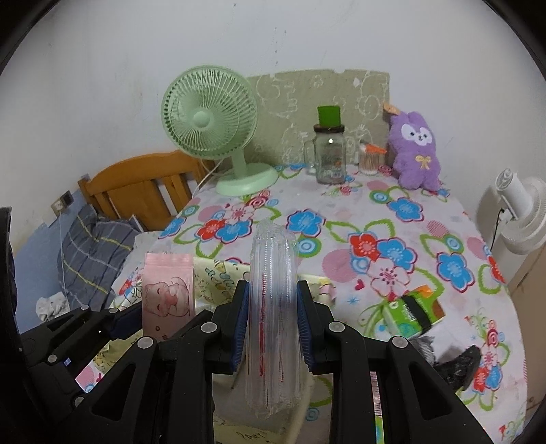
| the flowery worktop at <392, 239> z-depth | 31.6 centimetres |
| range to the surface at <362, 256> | 30.1 centimetres |
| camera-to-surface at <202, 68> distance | 29.2 centimetres |
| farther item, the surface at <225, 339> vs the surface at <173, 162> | the surface at <173, 162> |
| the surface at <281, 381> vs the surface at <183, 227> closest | the surface at <281, 381> |
